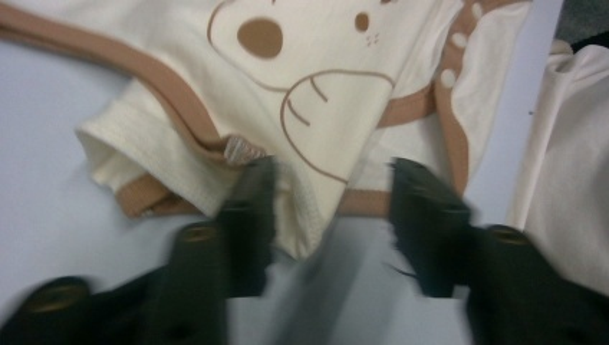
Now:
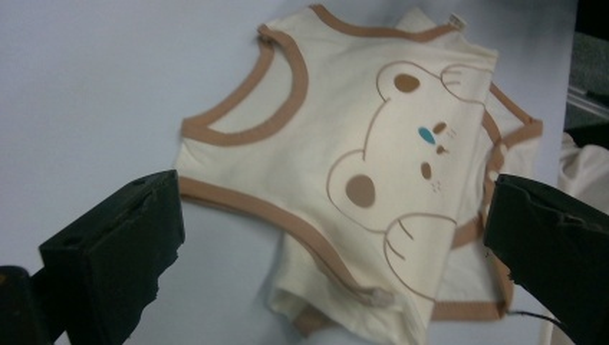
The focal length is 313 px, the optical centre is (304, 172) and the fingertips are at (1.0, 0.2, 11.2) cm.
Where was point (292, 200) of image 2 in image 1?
[153, 37]
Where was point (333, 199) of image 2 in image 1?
[216, 41]
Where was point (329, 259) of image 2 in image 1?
[184, 108]
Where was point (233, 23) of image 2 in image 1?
out of view
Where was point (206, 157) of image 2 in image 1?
out of view
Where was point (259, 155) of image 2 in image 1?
out of view
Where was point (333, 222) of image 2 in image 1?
[209, 68]
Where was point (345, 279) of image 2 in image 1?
[198, 132]
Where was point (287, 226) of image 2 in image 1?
[136, 67]
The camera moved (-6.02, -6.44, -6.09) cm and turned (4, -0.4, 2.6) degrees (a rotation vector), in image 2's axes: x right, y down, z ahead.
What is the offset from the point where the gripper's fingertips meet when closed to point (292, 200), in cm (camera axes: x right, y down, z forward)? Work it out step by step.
Match in image 1: (153, 37)
Lens distortion: small
Without the rotation = (153, 37) rotated by (-4, 0.4, -2.6) degrees = (154, 69)
Shift in x = 154 − 292 = -138 px
Pixels from centre = 154 − 304 = -150 px
Depth = (focal length × move right − pixels from centre × move ahead) ÷ shift = (313 × (-6.02) − (-150) × (-6.09)) ÷ (-138) = (-1884.26 − 913.5) ÷ (-138) = -2797.76 ÷ (-138) = 20.3 cm
Right of the camera = (x − centre x) × depth ÷ focal length = (292 − 304) × 20.3 ÷ 313 = -0.8 cm
Down from the camera = (y − centre y) × depth ÷ focal length = (200 − 172) × 20.3 ÷ 313 = 1.8 cm
From the fingertips = (right, down, depth) − fingertips = (-0.8, 1.8, 20.3) − (1.0, 0.2, 11.2) = (-1.8, 1.6, 9.1) cm
If I closed now, would that point be between the fingertips? no
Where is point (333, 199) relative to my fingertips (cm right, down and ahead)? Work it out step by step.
Match in image 1: (216, 41)
Lens distortion: small
Without the rotation = (216, 41) rotated by (-4, 0.4, -2.6) degrees = (215, 70)
Shift in y = 70 − 199 = -129 px
Pixels from centre = 70 − 172 = -102 px
Depth = (focal length × move down − pixels from centre × move ahead) ÷ shift = (313 × (-6.44) − (-102) × (-6.09)) ÷ (-129) = (-2015.72 − 621.18) ÷ (-129) = -2636.9 ÷ (-129) = 20.4 cm
Right of the camera = (x − centre x) × depth ÷ focal length = (333 − 304) × 20.4 ÷ 313 = 1.9 cm
Down from the camera = (y − centre y) × depth ÷ focal length = (199 − 172) × 20.4 ÷ 313 = 1.8 cm
From the fingertips = (right, down, depth) − fingertips = (1.9, 1.8, 20.4) − (1.0, 0.2, 11.2) = (0.9, 1.6, 9.2) cm
If I closed now, would that point be between the fingertips? no
